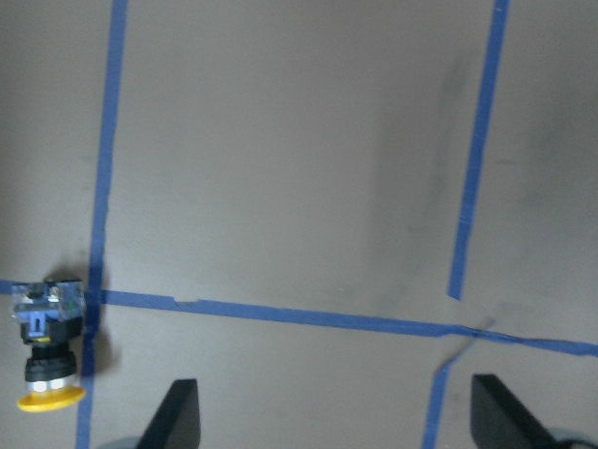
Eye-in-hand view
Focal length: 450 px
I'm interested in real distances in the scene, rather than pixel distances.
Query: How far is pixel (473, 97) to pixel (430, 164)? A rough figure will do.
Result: 51 mm
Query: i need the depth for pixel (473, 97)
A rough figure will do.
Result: 294 mm
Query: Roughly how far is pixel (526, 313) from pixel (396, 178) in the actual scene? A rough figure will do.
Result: 130 mm
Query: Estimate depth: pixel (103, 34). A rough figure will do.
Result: 288 mm
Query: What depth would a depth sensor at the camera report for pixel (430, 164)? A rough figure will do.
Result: 298 mm
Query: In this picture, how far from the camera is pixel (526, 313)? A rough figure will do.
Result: 309 mm
